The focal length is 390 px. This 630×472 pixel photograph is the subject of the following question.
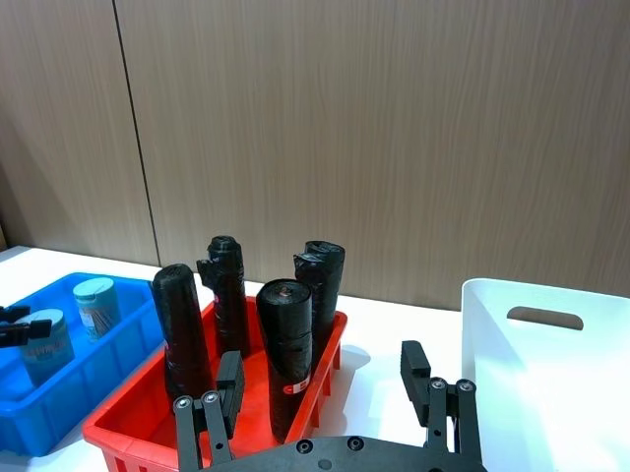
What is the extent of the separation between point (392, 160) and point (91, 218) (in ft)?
1.99

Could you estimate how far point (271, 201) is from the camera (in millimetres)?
636

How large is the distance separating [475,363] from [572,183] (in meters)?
0.26

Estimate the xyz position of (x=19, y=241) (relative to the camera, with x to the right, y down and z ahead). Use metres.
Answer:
(-0.662, 0.011, 0.864)

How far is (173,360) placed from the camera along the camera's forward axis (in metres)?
0.38

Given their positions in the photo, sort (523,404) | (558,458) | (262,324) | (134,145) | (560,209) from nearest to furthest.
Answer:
(262,324)
(558,458)
(523,404)
(560,209)
(134,145)

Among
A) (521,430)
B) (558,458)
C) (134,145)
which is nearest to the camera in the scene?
(558,458)

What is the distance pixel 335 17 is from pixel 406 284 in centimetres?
40.1

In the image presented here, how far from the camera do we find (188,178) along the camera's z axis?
67.1 cm

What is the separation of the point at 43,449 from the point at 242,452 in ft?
0.62

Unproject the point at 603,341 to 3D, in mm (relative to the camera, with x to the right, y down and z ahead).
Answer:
(324, 117, 427)

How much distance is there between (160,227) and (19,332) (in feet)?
1.21

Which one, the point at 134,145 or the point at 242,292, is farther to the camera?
the point at 134,145

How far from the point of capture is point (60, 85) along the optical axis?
0.68 m

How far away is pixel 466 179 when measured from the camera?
0.53 m

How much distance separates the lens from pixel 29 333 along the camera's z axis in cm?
38.5

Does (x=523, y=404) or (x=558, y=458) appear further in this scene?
(x=523, y=404)

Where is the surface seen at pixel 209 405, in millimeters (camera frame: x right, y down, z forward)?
(-37, 60, 137)

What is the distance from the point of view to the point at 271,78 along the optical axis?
1.855ft

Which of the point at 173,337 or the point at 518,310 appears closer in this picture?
the point at 173,337

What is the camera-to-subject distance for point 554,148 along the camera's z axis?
484 mm

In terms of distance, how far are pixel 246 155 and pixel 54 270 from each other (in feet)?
1.52

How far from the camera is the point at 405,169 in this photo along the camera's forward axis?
55.2 centimetres
